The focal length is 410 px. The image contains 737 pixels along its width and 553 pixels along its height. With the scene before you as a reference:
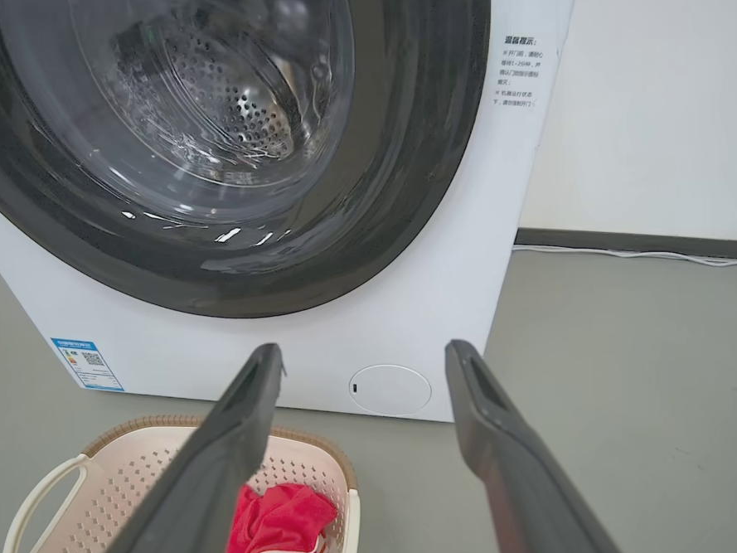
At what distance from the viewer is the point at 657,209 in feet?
2.532

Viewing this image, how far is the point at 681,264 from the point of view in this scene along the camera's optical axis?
779 millimetres

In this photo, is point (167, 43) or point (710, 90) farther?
point (710, 90)

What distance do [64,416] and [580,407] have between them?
0.746 m

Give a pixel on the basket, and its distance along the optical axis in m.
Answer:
(117, 484), 0.432 m

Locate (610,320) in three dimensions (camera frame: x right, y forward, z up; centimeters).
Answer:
(39.8, 67.7, -7.3)

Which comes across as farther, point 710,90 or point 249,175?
point 710,90

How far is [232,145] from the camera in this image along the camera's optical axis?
1.256 feet

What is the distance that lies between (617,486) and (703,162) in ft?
1.904

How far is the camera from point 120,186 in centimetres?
39.5

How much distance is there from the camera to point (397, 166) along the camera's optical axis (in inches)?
12.56

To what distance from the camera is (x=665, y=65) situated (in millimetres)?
624

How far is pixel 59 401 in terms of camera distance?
1.987ft

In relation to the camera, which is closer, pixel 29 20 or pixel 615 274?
pixel 29 20

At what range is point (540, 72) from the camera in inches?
11.03

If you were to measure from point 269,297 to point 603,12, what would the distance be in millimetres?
623

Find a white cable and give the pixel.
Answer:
(700, 260)

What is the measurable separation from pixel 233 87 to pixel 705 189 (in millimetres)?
822

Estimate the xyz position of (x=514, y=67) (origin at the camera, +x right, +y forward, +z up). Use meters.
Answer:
(0.099, 0.279, 0.141)
